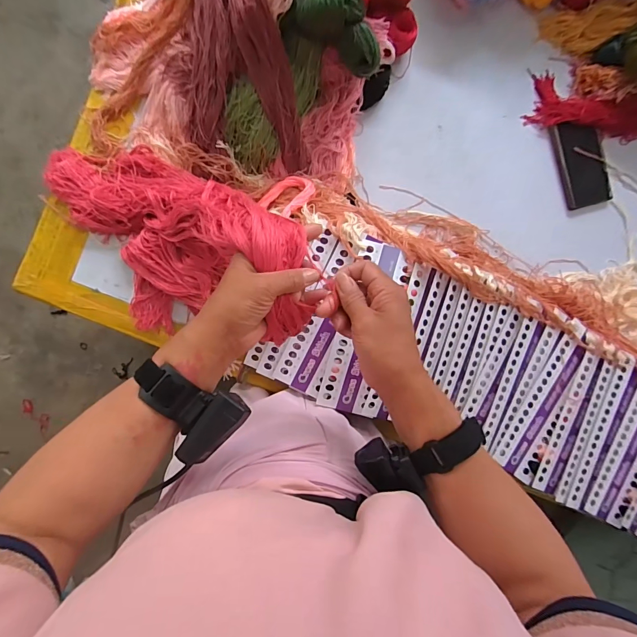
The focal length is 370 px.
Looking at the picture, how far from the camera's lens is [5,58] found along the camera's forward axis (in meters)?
1.18

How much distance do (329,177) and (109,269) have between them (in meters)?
0.38

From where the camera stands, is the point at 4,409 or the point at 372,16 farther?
the point at 4,409

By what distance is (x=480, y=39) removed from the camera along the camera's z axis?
65.4 centimetres

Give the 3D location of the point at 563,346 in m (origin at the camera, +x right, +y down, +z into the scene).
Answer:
(0.361, 0.043, 0.567)

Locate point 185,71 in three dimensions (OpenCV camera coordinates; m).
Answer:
(-0.190, -0.348, 0.523)

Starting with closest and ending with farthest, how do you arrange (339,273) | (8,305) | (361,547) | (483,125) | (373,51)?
(361,547), (339,273), (373,51), (483,125), (8,305)

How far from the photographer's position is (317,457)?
14.29 inches

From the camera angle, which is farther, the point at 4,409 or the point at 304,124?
the point at 4,409

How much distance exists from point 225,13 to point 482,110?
438 mm

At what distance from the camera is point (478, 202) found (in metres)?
0.68

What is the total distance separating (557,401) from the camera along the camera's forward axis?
22.15 inches

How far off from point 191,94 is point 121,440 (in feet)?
1.54

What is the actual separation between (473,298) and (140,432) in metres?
0.43

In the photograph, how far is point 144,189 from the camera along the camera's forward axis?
0.54m

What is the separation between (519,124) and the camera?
660 mm

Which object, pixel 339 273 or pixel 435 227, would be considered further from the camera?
pixel 435 227

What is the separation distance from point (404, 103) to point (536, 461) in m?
0.60

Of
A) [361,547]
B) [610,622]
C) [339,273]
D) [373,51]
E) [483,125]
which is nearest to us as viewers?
[361,547]

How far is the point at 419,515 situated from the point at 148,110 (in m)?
0.65

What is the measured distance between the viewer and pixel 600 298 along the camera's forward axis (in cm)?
66.2

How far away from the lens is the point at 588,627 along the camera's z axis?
0.23 metres

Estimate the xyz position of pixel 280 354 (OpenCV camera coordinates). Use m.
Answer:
(-0.058, 0.053, 0.540)
